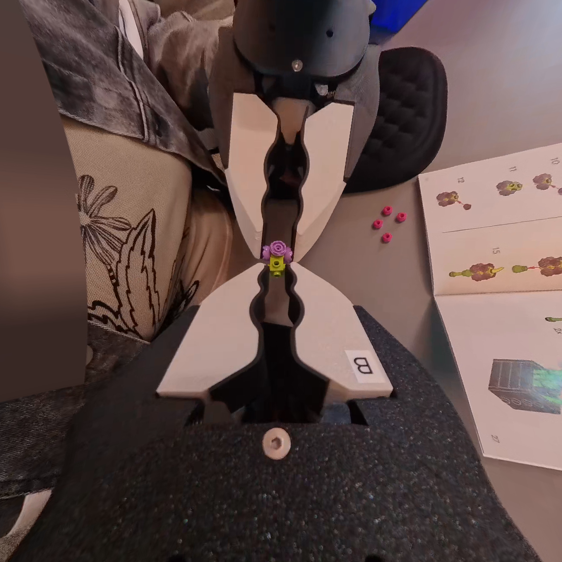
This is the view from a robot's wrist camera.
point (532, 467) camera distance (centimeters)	14.0
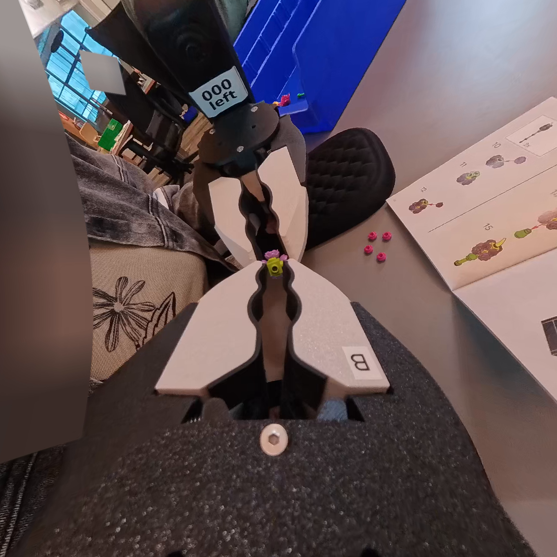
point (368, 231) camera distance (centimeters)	21.8
